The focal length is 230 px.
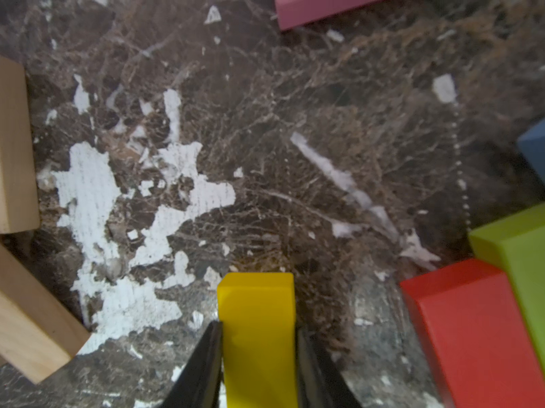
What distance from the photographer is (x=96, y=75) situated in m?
0.101

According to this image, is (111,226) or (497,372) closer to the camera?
(497,372)

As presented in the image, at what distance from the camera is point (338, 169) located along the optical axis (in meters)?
0.096

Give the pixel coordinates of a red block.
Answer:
(464, 336)

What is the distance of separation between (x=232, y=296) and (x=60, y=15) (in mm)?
142

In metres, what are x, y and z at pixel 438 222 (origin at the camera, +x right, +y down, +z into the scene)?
(0.065, 0.007, 0.094)

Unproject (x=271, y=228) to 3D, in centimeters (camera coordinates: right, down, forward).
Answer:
(-0.1, 1.0, 10.1)

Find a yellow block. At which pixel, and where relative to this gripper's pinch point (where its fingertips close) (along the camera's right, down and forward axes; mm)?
(257,300), offset (0, -19, -13)

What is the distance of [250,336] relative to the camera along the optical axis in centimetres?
8.3

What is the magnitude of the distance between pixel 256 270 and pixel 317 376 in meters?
0.045

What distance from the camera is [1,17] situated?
4.04 inches

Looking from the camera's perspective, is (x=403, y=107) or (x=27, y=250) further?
(x=27, y=250)

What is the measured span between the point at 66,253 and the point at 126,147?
61mm

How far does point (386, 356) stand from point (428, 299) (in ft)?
0.118

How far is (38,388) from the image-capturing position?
0.397ft

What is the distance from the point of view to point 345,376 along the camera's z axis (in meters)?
0.104

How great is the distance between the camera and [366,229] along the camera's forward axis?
0.319 ft

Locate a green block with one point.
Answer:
(542,275)

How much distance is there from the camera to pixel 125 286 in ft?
0.360
